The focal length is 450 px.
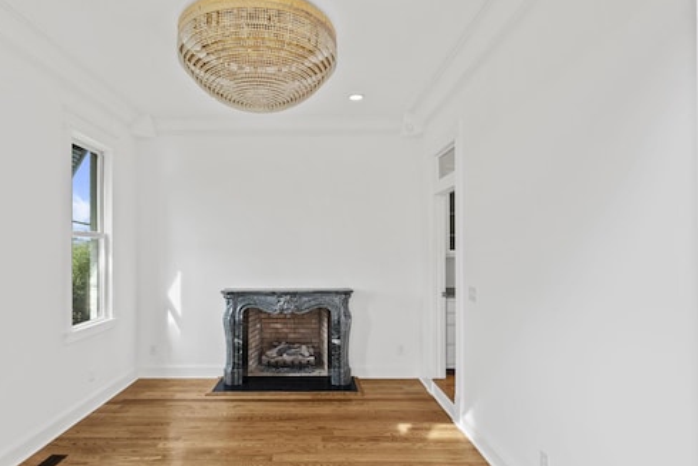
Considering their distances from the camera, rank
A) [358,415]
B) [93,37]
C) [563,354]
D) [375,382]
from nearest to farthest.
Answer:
[563,354], [93,37], [358,415], [375,382]

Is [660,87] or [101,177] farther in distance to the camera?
[101,177]

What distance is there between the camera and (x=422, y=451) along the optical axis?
2.95 m

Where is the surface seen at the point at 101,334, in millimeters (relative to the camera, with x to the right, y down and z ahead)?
(-2168, 886, 3743)

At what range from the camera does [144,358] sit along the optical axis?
4.45 meters

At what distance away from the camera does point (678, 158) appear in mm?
1481

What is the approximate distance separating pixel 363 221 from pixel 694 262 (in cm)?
342

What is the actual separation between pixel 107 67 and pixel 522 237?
10.2 feet

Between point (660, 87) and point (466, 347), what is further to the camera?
point (466, 347)

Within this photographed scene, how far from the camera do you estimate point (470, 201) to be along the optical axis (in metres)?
3.22

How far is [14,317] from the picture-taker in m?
2.63

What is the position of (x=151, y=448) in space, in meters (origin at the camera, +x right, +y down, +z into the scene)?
(-1.32, 1.44, 2.86)

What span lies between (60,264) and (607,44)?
3490 millimetres

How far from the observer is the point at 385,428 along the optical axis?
332 centimetres

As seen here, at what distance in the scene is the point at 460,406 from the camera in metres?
3.37

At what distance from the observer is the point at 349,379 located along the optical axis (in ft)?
14.6

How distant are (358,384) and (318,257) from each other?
4.35 ft

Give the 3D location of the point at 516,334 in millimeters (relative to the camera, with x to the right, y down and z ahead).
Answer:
(893, 549, 2507)

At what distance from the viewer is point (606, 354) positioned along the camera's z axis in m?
1.79

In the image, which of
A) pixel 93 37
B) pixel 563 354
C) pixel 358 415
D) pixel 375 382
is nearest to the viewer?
pixel 563 354

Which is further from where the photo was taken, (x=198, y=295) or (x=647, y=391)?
(x=198, y=295)

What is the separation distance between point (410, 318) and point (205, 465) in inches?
103

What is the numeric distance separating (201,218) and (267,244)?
2.40 ft
